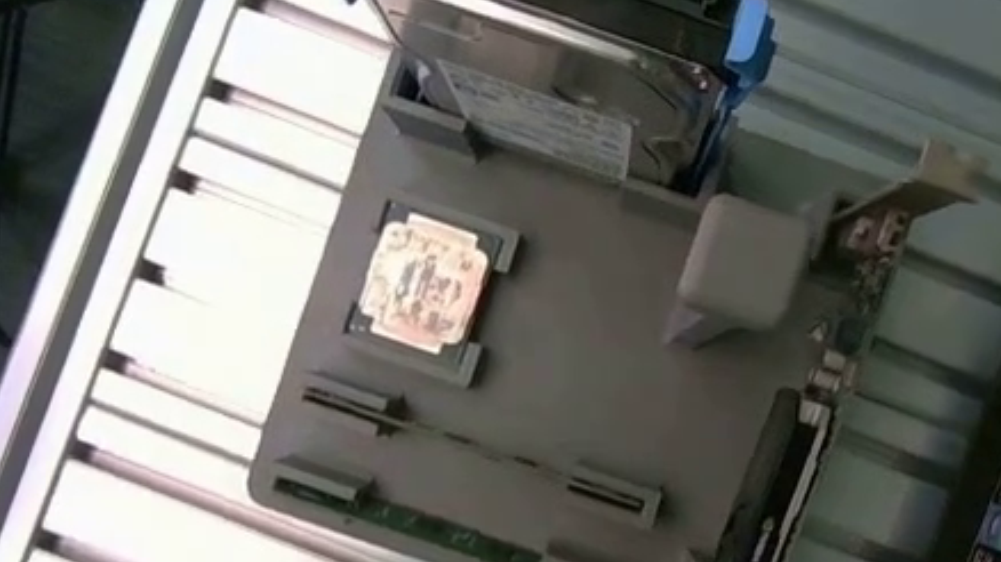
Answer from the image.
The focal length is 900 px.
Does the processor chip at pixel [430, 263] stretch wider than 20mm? Yes.
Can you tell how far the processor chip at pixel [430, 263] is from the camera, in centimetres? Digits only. 34.7
